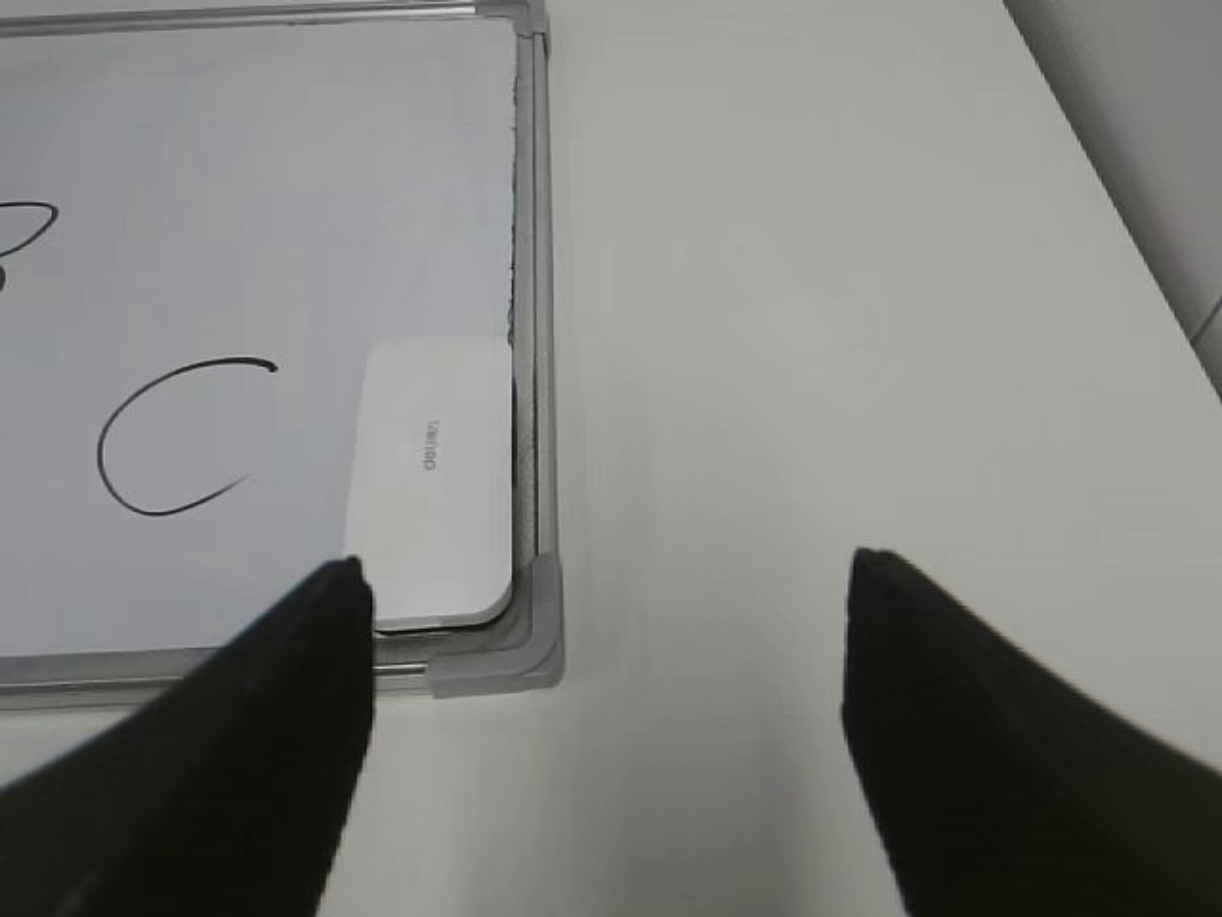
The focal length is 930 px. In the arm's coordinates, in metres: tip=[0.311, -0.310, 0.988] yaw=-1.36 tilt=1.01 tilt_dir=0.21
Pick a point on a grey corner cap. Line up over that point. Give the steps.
Grey corner cap: pixel (527, 663)
Spot straight below the gripper: (591, 877)
Gap right in the image ≈ -0.022 m
Gap up in the image ≈ 0.068 m
Image right, in the arm's axes = (cos(yaw), sin(yaw)) = (cos(-1.36), sin(-1.36)) = (0.209, -0.978)
Image up, in the arm's axes = (-sin(yaw), cos(yaw)) = (0.978, 0.209)
Move = gap right × image right + gap up × image up = -0.022 × (0.209, -0.978) + 0.068 × (0.978, 0.209) = (0.062, 0.036) m
Target = tip + move = (0.311, -0.310) + (0.062, 0.036) = (0.373, -0.274) m
Distance to move = √(0.062² + 0.036²) = 0.072 m
Already lined up (within 0.02 m)? 0.072 ≥ 0.02, so no
